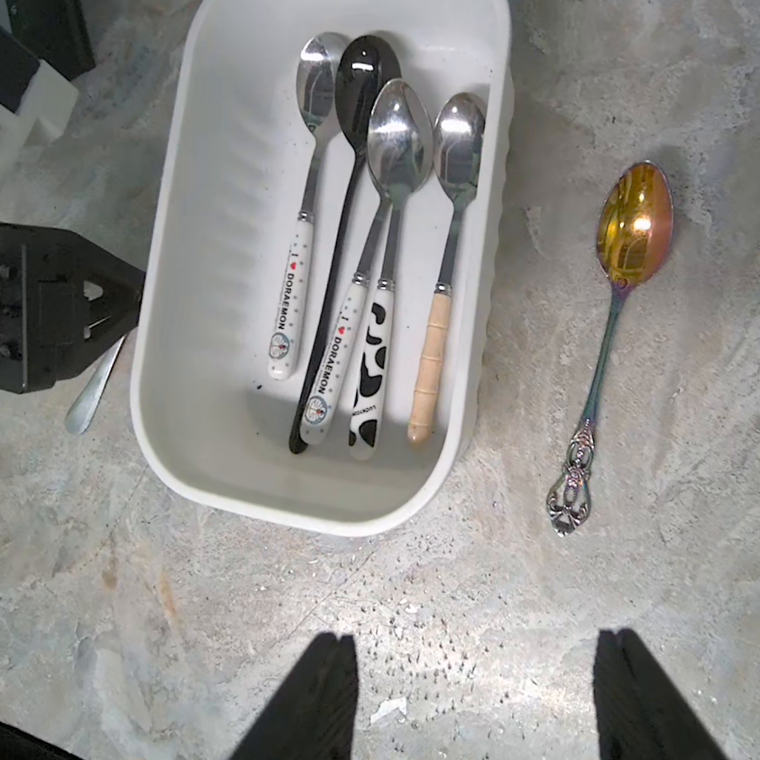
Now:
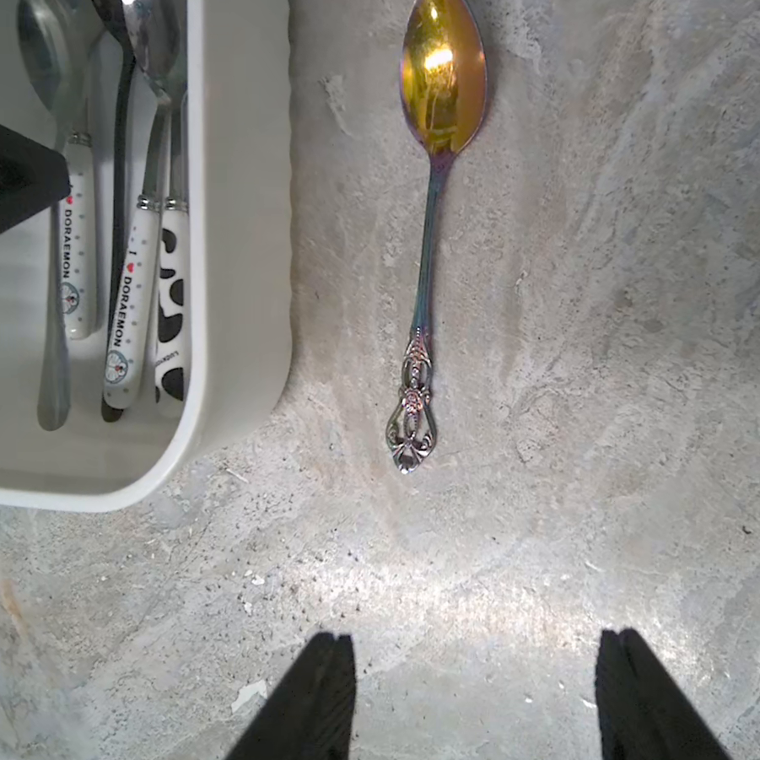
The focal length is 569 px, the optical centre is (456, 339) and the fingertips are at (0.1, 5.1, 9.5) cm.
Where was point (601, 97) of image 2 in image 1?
[758, 264]
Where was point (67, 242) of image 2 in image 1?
[286, 300]
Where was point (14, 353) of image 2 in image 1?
[220, 382]
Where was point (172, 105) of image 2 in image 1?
[393, 205]
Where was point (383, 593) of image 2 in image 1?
[526, 635]
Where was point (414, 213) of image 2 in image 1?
[591, 326]
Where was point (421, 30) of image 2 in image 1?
[630, 200]
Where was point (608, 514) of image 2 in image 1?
[733, 594]
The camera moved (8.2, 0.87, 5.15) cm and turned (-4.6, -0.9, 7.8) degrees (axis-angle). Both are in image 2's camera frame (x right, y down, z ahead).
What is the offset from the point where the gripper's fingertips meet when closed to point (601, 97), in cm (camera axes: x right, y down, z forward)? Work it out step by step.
Same point in image 1: (758, 264)
Lens distortion: small
Corrected for the turn = (758, 264) rotated by (4.6, 0.9, -7.8) degrees = (758, 174)
Shift in x = 758 − 601 = 157 px
Pixels from centre = 758 − 456 = 302 px
Depth = (focal length × move right − pixels from centre × move ahead) ÷ shift = (569 × 8.2 − 302 × 5.15) ÷ 157 = (4665.8 − 1555.3) ÷ 157 = 3110.5 ÷ 157 = 19.8 cm
Right of the camera ≈ 5.1 cm
Down from the camera ≈ -7.9 cm
Offset = (right, down, depth) − fingertips = (5.1, -7.9, 19.8) − (0.1, 5.1, 9.5) = (5.0, -13.0, 10.3) cm
Between the fingers? no
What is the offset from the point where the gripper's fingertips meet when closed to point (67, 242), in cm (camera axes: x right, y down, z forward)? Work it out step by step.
Same point in image 1: (286, 300)
Lens distortion: small
Corrected for the turn = (286, 300) rotated by (4.6, 0.9, -7.8) degrees = (288, 277)
Shift in x = 288 − 67 = 221 px
Pixels from centre = 288 − 456 = -168 px
Depth = (focal length × move right − pixels from centre × move ahead) ÷ shift = (569 × 8.2 − (-168) × 5.15) ÷ 221 = (4665.8 − (-865.2)) ÷ 221 = 5531 ÷ 221 = 25.0 cm
Right of the camera ≈ -17.1 cm
Down from the camera ≈ -4.0 cm
Offset = (right, down, depth) − fingertips = (-17.1, -4.0, 25.0) − (0.1, 5.1, 9.5) = (-17.2, -9.1, 15.5) cm
Between the fingers? no
